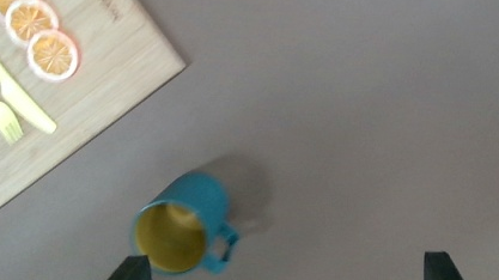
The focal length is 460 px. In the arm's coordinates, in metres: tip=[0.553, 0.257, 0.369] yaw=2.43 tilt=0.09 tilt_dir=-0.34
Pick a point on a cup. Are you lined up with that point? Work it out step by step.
Cup: pixel (176, 230)
Spot straight below the gripper: (332, 98)
Offset right in the image ~ -0.184 m
Offset up in the image ~ -0.152 m
Image right, in the arm's axes = (cos(yaw), sin(yaw)) = (cos(2.43), sin(2.43)) = (-0.757, 0.653)
Image up, in the arm's axes = (-sin(yaw), cos(yaw)) = (-0.653, -0.757)
Move = offset right * image right + offset up * image up = -0.184 * (-0.757, 0.653) + (-0.152) * (-0.653, -0.757) = (0.239, -0.005) m
New position = tip + move = (0.553, 0.257) + (0.239, -0.005) = (0.792, 0.252) m
Length of the move = sqrt(0.239**2 + (-0.005)**2) = 0.239 m
Lined up (within 0.02 m)? 0.239 >= 0.02, so no
